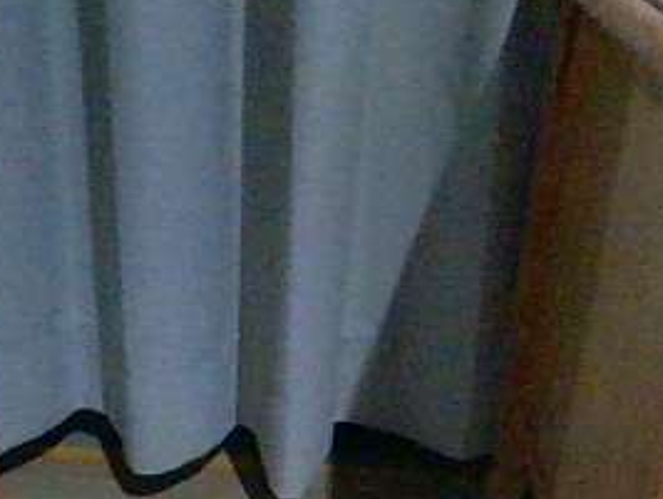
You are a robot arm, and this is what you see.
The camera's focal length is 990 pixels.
pixel (460, 13) range from camera - 76.2 cm
pixel (152, 150) / pixel (45, 321) distance - 20.0 cm
pixel (152, 150) distance from viewpoint - 75.8 cm
